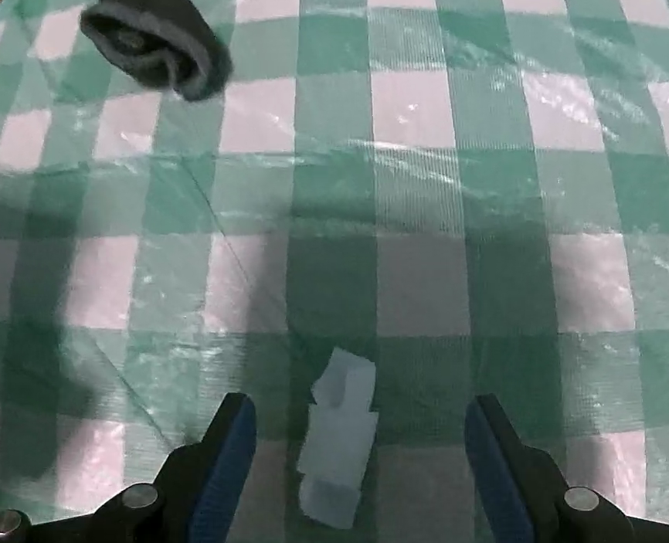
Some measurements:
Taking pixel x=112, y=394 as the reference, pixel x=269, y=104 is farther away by 27 mm.
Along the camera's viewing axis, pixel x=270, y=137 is 175 mm out.
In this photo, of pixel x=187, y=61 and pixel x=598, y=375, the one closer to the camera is pixel x=598, y=375.
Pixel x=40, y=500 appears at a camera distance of 139 mm.
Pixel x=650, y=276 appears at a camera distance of 142 mm.
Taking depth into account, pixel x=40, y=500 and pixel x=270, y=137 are 165 mm apart.
